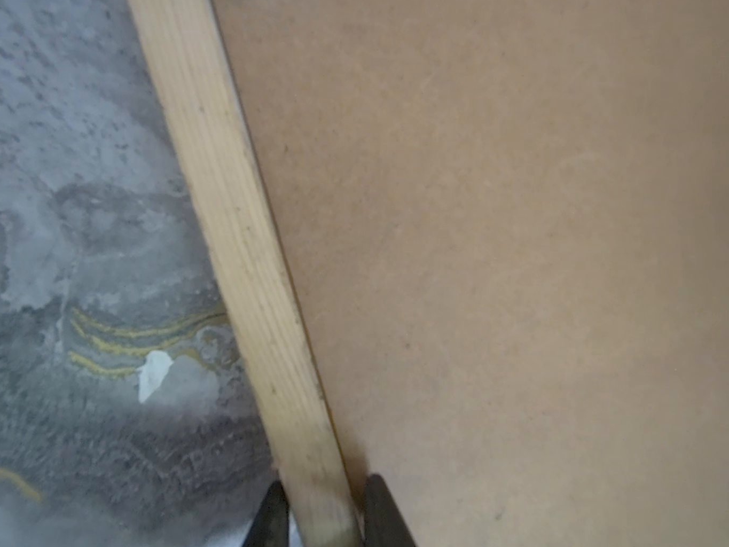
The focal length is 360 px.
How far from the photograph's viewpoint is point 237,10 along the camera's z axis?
0.078 meters

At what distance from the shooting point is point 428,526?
10.3 centimetres

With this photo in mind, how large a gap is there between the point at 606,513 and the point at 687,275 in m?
0.080

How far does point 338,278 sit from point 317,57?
49mm

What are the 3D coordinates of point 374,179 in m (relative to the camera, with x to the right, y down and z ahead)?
(0.002, -0.022, 0.092)

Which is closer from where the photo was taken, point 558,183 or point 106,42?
point 106,42

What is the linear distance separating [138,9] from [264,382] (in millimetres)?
72

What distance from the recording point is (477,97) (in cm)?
10.2

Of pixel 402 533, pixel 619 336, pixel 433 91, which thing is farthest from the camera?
pixel 619 336

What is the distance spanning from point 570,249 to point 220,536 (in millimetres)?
127

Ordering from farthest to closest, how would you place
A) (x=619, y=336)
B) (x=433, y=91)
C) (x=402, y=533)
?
(x=619, y=336) → (x=433, y=91) → (x=402, y=533)

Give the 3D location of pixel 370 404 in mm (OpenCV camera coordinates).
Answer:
(1, 32, 94)

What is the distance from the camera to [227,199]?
7.1 cm

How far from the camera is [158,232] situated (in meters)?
0.084

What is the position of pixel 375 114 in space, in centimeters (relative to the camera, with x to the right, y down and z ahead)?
(0.2, -3.6, 9.1)

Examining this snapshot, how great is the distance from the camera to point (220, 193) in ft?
0.232

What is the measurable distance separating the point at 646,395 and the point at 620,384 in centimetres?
1.3

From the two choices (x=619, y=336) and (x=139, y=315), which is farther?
(x=619, y=336)

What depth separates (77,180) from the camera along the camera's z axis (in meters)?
0.077

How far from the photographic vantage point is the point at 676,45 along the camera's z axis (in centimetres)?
12.6

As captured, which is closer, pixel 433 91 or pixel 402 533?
pixel 402 533

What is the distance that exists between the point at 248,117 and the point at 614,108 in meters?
0.108

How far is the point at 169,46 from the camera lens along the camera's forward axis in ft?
0.219
